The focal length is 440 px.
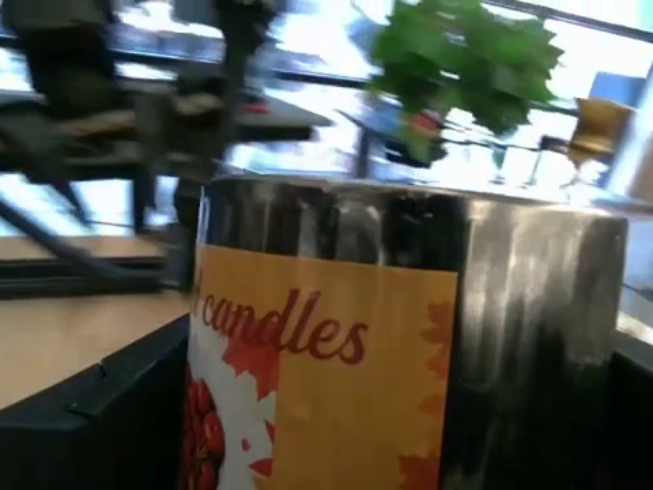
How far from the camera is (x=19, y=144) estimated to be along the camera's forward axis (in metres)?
0.27

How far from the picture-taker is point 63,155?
28.6 centimetres

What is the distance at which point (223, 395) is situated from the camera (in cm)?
6.7

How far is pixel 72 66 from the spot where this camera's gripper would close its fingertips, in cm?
27.8

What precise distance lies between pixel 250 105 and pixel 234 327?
3.894 ft

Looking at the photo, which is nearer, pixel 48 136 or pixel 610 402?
pixel 610 402

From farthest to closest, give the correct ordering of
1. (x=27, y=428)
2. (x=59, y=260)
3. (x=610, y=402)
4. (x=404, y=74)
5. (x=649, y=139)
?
1. (x=649, y=139)
2. (x=59, y=260)
3. (x=404, y=74)
4. (x=610, y=402)
5. (x=27, y=428)

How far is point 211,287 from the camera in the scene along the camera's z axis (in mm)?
71

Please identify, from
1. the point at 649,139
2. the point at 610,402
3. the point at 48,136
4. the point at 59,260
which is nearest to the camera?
the point at 610,402

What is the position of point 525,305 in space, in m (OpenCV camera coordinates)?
(0.028, 0.008, 0.060)

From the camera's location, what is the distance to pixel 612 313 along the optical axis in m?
0.07

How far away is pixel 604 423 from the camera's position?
0.07 m

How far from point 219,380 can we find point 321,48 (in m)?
3.57

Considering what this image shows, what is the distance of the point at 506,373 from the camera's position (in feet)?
0.20

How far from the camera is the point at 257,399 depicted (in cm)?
6.3

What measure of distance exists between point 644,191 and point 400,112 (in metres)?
4.58

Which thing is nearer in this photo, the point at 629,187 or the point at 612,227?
the point at 612,227

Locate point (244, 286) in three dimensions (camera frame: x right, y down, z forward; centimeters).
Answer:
(-1.2, 0.6, 6.5)

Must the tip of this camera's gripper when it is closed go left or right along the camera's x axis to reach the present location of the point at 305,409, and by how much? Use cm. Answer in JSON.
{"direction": "left", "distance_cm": 1.7}

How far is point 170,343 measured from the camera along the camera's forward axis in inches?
3.22

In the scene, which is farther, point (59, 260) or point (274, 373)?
point (59, 260)

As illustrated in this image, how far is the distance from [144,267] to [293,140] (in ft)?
2.10

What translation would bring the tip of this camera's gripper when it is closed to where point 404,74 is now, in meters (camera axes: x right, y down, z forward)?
(0.068, -0.196, 0.344)

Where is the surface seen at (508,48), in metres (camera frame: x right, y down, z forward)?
(0.172, -0.186, 0.409)

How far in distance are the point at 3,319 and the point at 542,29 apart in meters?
0.68

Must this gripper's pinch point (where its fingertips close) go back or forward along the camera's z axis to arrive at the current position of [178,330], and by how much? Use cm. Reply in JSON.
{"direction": "back", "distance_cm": 1.9}

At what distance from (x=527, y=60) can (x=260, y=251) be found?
458mm
